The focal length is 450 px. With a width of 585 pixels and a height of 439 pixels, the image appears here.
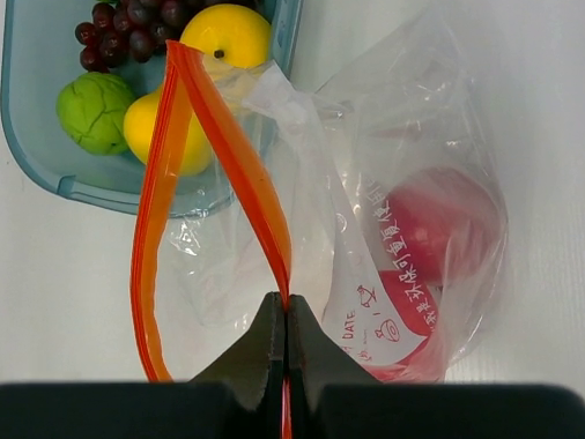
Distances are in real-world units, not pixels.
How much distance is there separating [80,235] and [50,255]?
4.8 centimetres

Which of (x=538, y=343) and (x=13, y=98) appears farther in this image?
(x=13, y=98)

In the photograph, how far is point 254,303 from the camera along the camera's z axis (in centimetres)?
39.4

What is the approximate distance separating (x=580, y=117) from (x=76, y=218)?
0.45 m

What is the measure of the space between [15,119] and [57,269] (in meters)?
0.17

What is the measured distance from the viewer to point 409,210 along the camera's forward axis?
29.4 centimetres

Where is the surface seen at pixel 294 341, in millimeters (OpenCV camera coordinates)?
(0, 27, 100)

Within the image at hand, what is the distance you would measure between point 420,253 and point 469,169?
0.09m

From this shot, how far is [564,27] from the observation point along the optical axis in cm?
31.9

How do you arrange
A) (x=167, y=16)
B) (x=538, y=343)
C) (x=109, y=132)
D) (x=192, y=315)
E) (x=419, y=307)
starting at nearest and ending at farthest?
(x=419, y=307)
(x=538, y=343)
(x=167, y=16)
(x=109, y=132)
(x=192, y=315)

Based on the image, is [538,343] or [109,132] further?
[109,132]

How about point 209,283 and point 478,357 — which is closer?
point 478,357

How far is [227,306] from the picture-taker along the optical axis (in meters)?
0.40

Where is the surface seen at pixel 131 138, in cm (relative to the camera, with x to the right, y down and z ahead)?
(-12.7, -6.4, 35.9)

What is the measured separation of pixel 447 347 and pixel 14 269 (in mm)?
457

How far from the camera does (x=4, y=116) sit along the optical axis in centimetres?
37.9

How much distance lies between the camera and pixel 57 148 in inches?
15.61

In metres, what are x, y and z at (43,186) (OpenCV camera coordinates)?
(-0.204, -0.027, 0.370)

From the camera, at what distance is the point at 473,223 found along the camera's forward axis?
285mm

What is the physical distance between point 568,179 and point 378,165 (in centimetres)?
13.2

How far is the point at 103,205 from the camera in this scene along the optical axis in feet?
1.19

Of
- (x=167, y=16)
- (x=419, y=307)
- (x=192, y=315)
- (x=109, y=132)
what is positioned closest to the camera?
(x=419, y=307)

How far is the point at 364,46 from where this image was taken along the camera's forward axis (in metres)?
0.37
